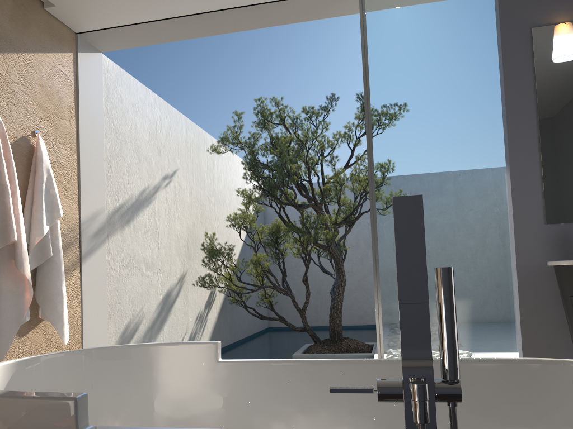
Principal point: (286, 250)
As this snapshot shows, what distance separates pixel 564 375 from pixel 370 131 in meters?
2.27

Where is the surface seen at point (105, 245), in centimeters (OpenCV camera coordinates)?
(-156, -4, 426)

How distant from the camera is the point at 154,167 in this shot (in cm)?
523

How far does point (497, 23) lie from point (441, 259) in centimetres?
161

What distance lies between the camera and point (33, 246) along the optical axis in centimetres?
325

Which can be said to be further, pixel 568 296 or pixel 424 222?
pixel 424 222

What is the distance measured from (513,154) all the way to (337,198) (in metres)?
2.56

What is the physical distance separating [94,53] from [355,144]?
9.64 ft

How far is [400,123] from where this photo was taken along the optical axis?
3.45 meters

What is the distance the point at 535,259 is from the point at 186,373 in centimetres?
234

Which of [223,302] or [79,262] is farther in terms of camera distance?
[223,302]

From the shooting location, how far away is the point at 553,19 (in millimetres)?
3158

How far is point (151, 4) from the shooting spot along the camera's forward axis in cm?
363

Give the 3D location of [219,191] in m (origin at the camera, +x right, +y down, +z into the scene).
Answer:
(-0.98, -0.85, 7.22)

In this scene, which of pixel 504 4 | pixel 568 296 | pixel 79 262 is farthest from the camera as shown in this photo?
pixel 79 262

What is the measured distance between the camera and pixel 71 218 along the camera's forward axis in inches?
151

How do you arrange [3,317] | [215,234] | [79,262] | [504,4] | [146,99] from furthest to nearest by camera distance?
[215,234] > [146,99] > [79,262] > [504,4] > [3,317]

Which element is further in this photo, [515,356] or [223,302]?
[223,302]

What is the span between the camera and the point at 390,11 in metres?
3.49

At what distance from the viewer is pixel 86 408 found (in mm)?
1083

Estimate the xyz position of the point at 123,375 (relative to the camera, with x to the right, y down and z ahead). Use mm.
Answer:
(-625, 481, 1897)

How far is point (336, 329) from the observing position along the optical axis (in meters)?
6.32

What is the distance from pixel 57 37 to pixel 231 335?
4.73 m
